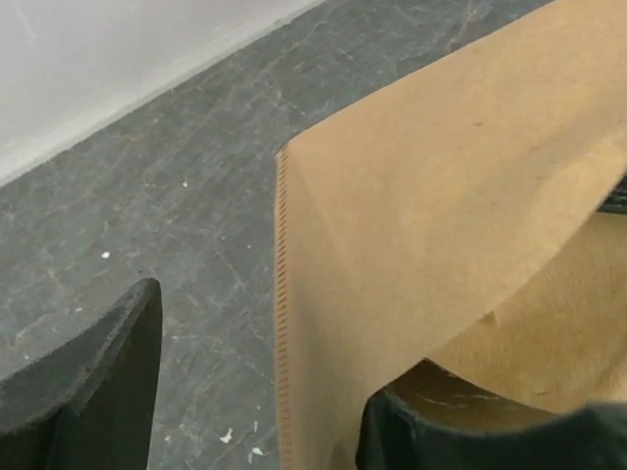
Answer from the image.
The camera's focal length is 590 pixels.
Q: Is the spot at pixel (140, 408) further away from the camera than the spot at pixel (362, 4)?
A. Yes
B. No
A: B.
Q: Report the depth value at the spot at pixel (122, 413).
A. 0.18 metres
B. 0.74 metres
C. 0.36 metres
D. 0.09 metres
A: D.
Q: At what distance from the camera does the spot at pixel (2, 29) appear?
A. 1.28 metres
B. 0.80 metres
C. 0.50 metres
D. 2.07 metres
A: C.
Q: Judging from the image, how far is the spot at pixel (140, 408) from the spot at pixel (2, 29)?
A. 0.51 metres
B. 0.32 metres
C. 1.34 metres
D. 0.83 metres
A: A.
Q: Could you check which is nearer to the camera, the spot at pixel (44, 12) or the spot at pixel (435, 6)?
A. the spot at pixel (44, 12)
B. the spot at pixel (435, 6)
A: A.
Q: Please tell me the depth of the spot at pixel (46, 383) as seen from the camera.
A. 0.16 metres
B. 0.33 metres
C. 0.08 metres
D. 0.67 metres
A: C.
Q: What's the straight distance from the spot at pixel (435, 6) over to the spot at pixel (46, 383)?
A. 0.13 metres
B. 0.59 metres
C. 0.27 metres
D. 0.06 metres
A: B.
